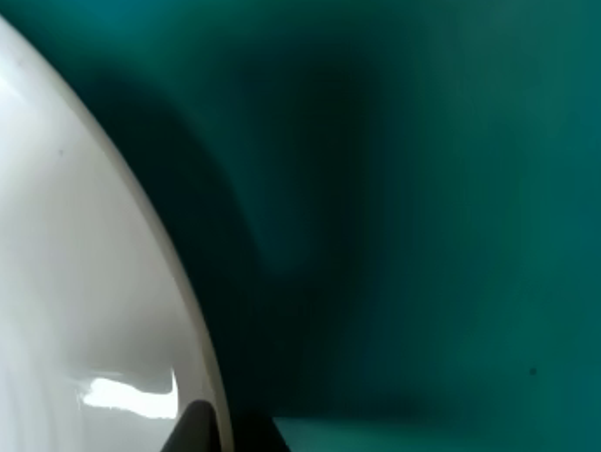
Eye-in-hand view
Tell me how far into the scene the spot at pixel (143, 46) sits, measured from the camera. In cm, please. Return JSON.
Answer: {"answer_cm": 9}
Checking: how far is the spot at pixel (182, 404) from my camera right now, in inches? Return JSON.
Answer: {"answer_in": 4}
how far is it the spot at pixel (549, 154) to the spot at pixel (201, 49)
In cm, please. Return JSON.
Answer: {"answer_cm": 6}
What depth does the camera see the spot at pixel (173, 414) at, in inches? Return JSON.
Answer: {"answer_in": 4}
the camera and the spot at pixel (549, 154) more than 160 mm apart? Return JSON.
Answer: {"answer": false}
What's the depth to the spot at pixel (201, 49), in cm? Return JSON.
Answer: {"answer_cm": 9}
